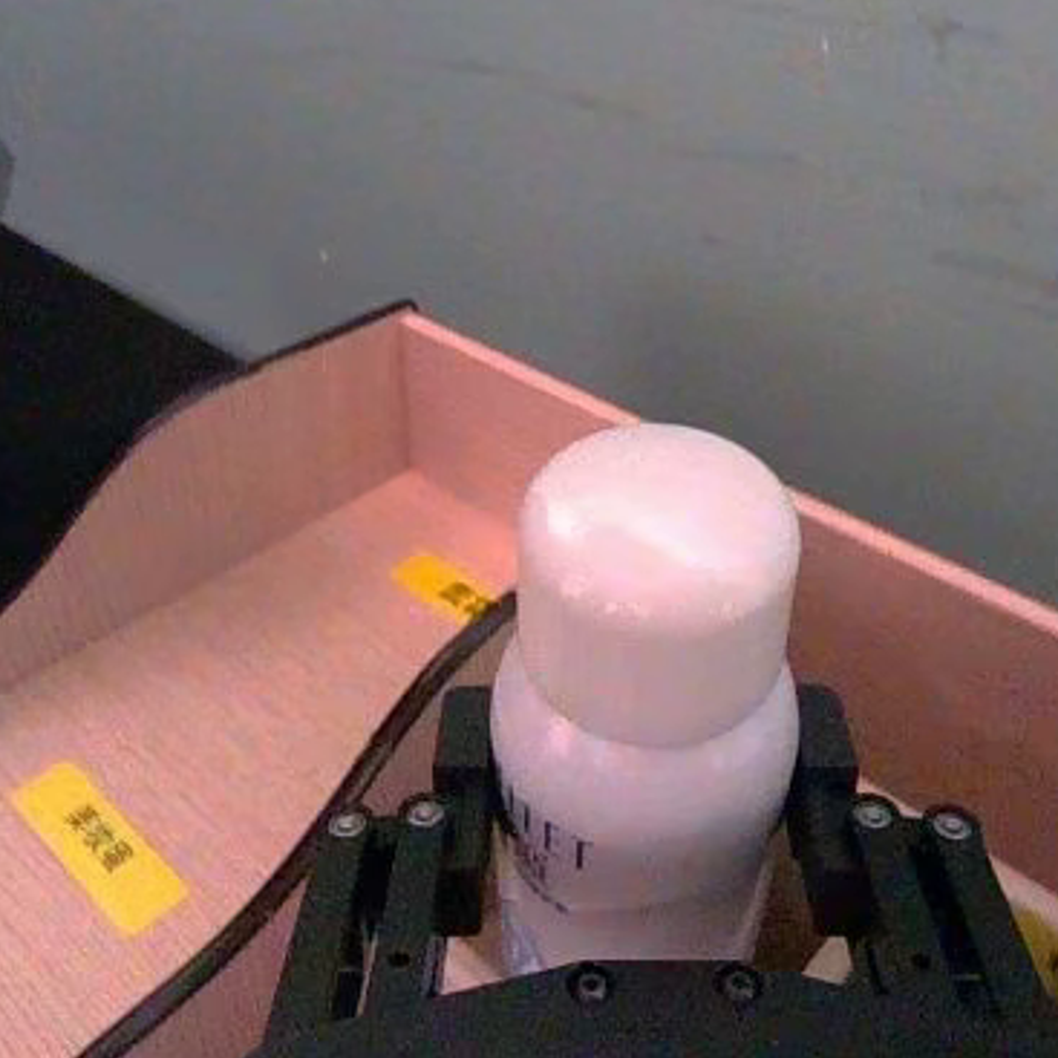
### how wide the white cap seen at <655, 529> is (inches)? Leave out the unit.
1.2

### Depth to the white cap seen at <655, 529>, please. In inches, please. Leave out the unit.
5.0

